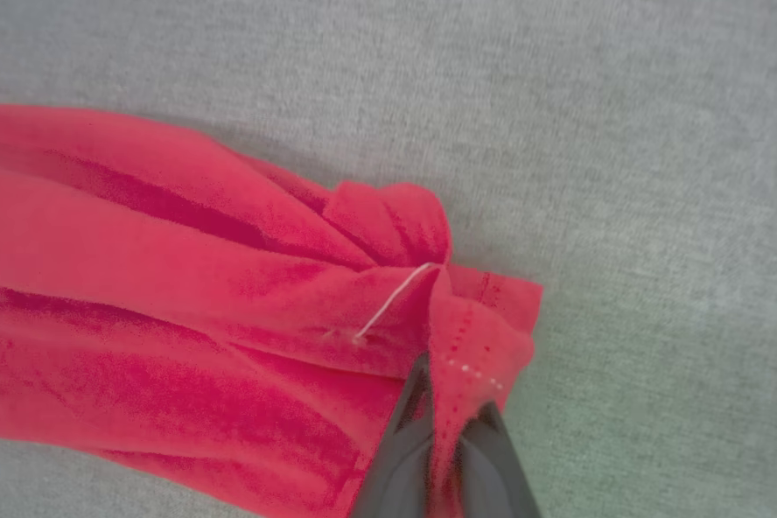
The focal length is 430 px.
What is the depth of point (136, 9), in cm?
15.5
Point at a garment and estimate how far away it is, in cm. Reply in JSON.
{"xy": [136, 325], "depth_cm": 14.2}
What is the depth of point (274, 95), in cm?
14.5
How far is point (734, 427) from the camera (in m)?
0.12
